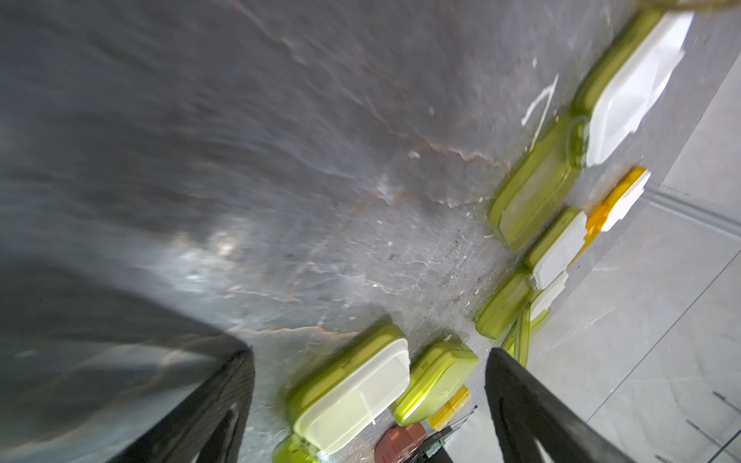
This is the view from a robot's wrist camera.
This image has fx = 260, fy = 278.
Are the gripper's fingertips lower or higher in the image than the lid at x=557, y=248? In the image, the gripper's fingertips appear lower than the lid at x=557, y=248.
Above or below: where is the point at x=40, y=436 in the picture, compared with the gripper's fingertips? In the picture, the point at x=40, y=436 is below the gripper's fingertips.
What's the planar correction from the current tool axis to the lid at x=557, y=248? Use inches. Move 6.5 inches to the right and 1.3 inches down.
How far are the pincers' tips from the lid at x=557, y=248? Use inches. The lid at x=557, y=248 is 8.4 inches away.
